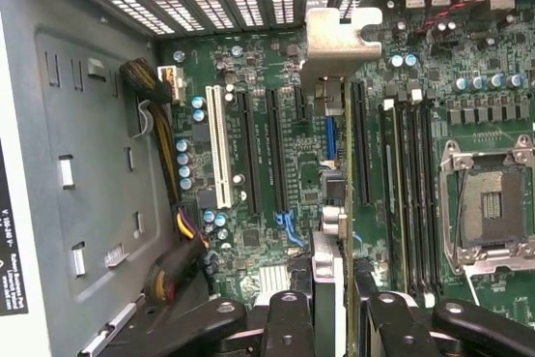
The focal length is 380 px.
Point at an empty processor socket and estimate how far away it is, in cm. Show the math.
Position in the image: (493, 202)
Endpoints: (487, 149), (495, 268)
Span in the image = √((495 − 487)² + (268 − 149)²) = 119 px
Real span ≈ 8.8 cm
Depth = focal length × real span ÷ span in the image = 380 × 8.8 ÷ 119 = 28.1 cm
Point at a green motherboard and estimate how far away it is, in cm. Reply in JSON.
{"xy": [270, 72], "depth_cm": 27.7}
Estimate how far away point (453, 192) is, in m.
0.285
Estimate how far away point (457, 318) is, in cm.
9.7
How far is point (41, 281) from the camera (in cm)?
13.9
